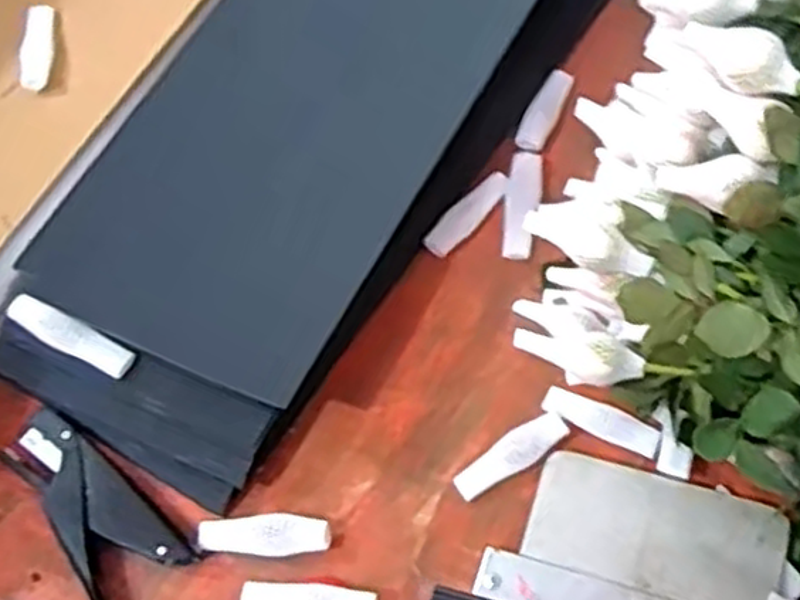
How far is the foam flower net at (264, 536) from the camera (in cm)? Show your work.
Opposite edges: (196, 535), (332, 535)
True size: about 9.3 cm
Apparent size = 332 - 196 = 136 px
Focal length: about 900 px
Distance from the camera = focal length * true size / apparent size = 900 * 9.3 / 136 = 61.5 cm
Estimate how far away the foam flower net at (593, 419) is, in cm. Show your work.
Opposite edges: (545, 395), (658, 448)
True size: about 9.0 cm
Apparent size = sqrt((658 - 545)^2 + (448 - 395)^2) = 125 px
Distance from the camera = focal length * true size / apparent size = 900 * 9.0 / 125 = 64.8 cm
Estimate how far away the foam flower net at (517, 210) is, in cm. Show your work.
Opposite edges: (531, 152), (510, 259)
True size: about 8.7 cm
Apparent size = sqrt((531 - 510)^2 + (259 - 152)^2) = 109 px
Distance from the camera = focal length * true size / apparent size = 900 * 8.7 / 109 = 71.8 cm
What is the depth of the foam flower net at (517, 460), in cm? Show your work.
Opposite edges: (457, 491), (564, 420)
True size: about 9.2 cm
Apparent size = sqrt((564 - 457)^2 + (491 - 420)^2) = 128 px
Distance from the camera = focal length * true size / apparent size = 900 * 9.2 / 128 = 64.7 cm
